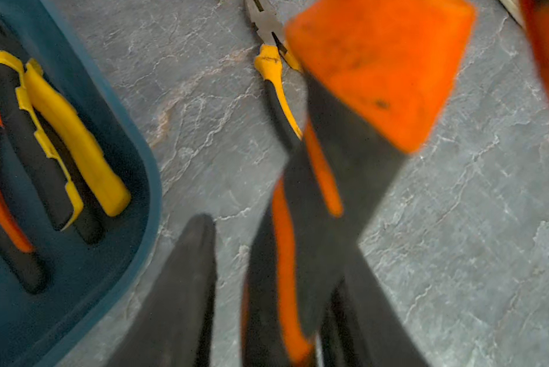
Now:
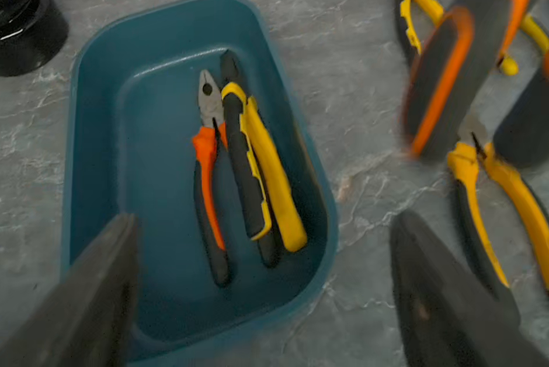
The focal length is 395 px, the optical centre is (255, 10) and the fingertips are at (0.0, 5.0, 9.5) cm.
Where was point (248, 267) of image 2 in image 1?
[67, 253]
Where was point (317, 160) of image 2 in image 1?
[124, 112]
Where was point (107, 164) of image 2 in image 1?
out of view
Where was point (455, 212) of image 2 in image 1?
[267, 111]
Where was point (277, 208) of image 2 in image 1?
[89, 177]
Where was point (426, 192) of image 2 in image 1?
[241, 100]
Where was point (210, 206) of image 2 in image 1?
out of view
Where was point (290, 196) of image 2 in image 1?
[103, 158]
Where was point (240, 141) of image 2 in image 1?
[23, 121]
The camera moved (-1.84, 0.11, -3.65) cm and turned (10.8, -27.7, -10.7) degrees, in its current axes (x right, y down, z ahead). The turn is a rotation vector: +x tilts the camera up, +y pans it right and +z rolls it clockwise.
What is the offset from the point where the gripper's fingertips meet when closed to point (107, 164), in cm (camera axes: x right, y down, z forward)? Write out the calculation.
Same point in image 1: out of view, so can't triangulate
Depth ≈ 32.5 cm
Right of the camera ≈ -12.2 cm
Down from the camera ≈ 11.8 cm
From the fingertips = (right, down, depth) - fingertips = (-12.2, 11.8, 32.5) - (0.0, 5.0, 9.5) = (-12.2, 6.8, 23.0) cm
Between the fingers? no
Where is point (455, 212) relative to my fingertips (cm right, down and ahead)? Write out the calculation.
Same point in image 1: (267, 111)
Lens distortion: small, but non-square pixels can throw off triangulation
Depth ≈ 29.0 cm
Right of the camera ≈ 14.6 cm
Down from the camera ≈ 13.9 cm
From the fingertips = (right, down, depth) - fingertips = (14.6, 13.9, 29.0) - (0.0, 5.0, 9.5) = (14.6, 8.9, 19.5) cm
Between the fingers? no
